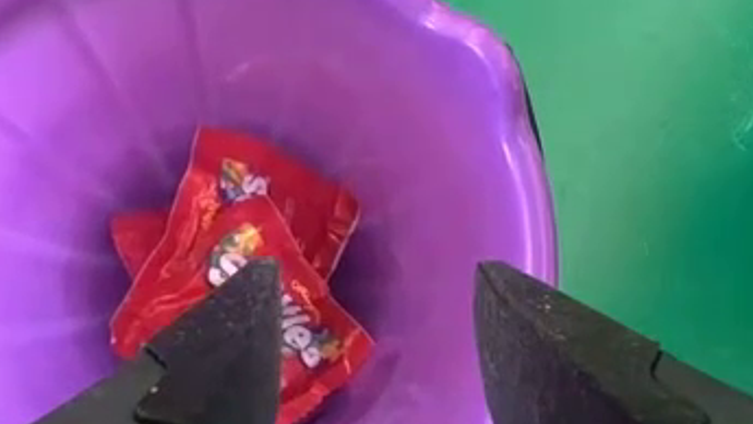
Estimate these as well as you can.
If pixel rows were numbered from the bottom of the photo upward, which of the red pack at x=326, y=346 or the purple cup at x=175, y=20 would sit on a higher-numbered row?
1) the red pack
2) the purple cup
2)
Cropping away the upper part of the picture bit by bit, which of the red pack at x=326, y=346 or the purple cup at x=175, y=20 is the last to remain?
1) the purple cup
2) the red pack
2)
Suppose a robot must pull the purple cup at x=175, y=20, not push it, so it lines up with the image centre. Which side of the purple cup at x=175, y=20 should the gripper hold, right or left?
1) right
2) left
1)
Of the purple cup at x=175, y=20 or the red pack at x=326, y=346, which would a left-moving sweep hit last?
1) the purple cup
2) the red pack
1)
